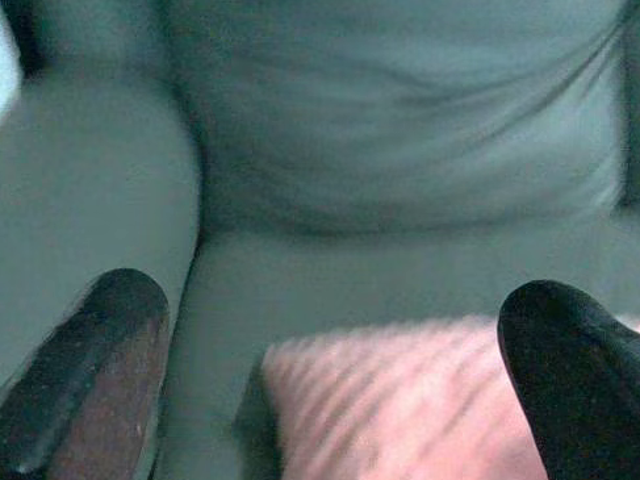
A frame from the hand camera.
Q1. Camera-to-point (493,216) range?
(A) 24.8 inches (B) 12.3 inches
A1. A

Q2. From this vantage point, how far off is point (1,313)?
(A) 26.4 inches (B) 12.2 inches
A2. B

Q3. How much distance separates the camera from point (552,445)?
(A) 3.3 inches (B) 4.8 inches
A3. A

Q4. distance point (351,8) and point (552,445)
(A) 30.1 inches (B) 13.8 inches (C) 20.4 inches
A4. C

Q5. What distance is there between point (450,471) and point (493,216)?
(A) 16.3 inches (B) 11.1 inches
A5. A

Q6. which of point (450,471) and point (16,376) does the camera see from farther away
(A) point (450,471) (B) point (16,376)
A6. A

